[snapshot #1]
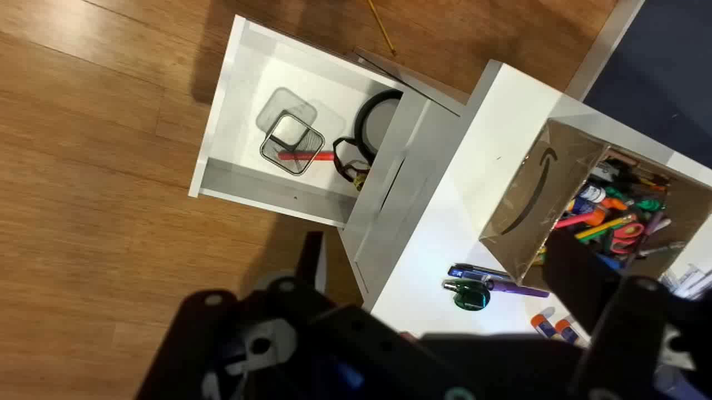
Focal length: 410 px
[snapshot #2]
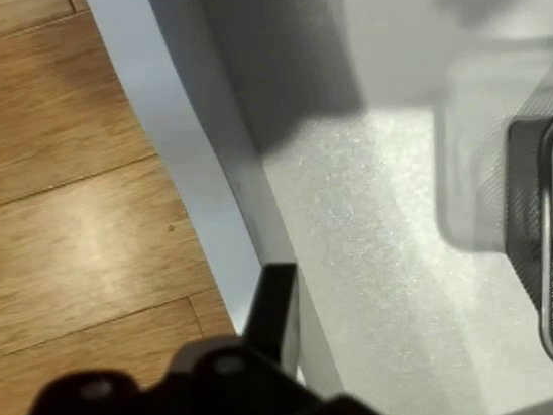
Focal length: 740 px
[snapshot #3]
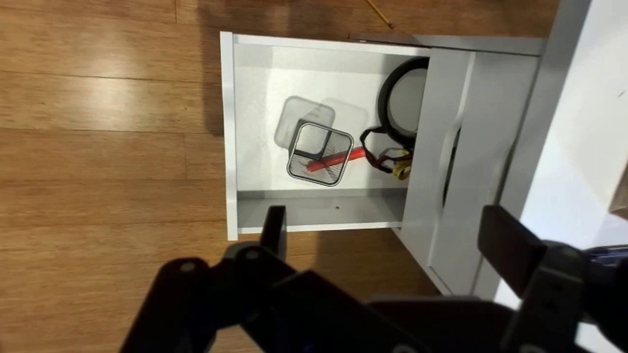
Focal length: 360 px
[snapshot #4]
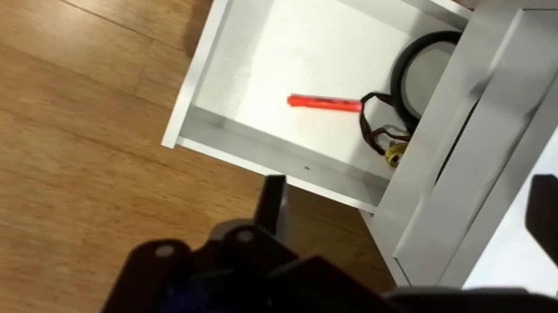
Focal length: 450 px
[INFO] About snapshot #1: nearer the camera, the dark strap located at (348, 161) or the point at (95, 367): the dark strap located at (348, 161)
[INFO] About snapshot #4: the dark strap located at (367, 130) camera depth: 73.2 cm
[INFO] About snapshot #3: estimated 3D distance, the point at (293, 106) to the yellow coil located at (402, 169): 25.5 cm
